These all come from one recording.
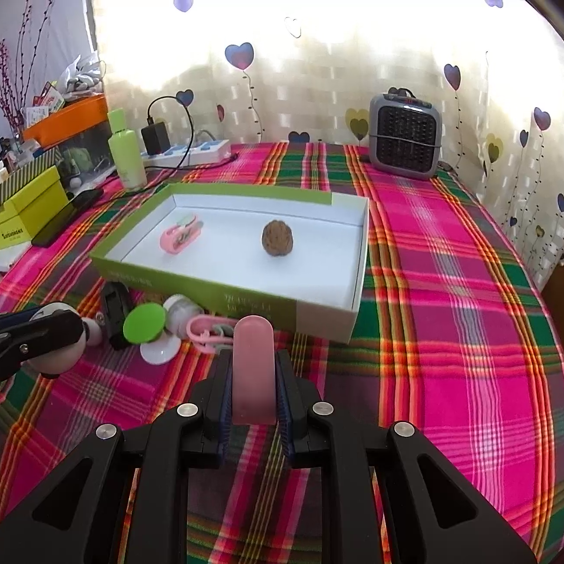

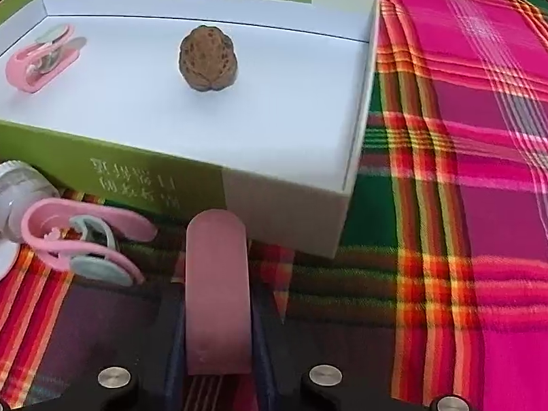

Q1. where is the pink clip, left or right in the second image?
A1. left

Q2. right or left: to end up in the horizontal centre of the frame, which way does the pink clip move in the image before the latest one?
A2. right

